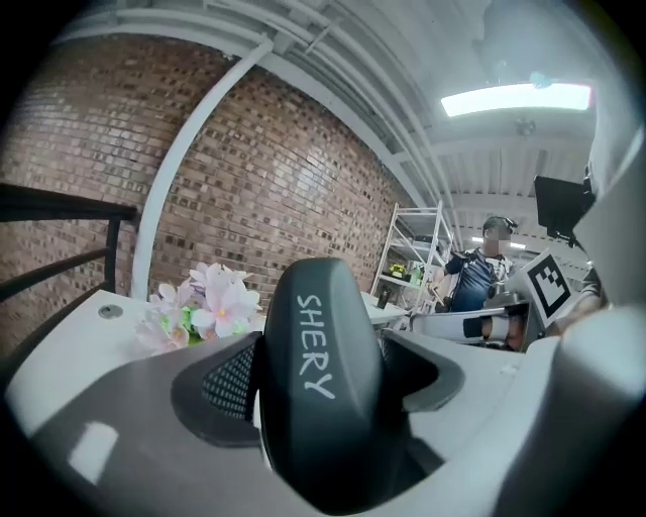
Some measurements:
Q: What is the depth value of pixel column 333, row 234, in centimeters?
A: 140.6 cm from the camera.
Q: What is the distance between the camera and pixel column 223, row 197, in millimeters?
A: It's 842 mm away.
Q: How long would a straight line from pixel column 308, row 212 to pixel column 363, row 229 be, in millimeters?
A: That's roughly 717 mm.
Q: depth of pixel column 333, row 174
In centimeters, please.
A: Maybe 128.6 cm.
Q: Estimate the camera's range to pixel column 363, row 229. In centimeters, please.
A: I'd estimate 164.0 cm.
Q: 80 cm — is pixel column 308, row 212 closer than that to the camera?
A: no
